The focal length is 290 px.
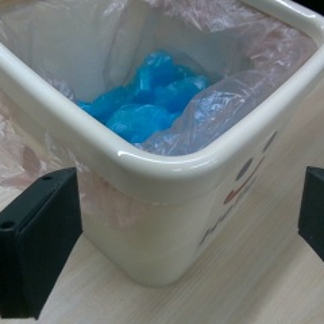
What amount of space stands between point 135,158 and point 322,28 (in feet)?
0.47

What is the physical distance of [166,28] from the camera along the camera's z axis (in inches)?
9.27

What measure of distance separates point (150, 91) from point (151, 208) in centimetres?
13.5

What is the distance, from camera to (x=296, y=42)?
178mm

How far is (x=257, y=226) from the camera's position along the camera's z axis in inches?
9.64

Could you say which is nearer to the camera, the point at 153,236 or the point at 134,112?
the point at 153,236

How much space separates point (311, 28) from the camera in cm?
17.0

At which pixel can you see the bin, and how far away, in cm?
(151, 165), 9.8 cm

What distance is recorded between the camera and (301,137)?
0.32 metres

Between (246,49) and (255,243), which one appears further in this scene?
(255,243)

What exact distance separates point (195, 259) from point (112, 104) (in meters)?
0.14

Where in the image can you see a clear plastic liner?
(232,95)

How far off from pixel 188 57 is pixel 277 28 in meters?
0.07

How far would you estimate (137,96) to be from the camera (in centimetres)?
23.8

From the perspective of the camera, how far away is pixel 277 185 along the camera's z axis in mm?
273

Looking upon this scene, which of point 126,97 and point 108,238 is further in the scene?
point 126,97

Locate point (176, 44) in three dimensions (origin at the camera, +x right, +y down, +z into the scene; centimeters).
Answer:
(1.2, -9.6, 23.7)

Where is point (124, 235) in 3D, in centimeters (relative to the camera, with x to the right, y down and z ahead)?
(-2.1, 4.1, 16.3)

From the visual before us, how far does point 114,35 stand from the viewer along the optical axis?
0.779ft
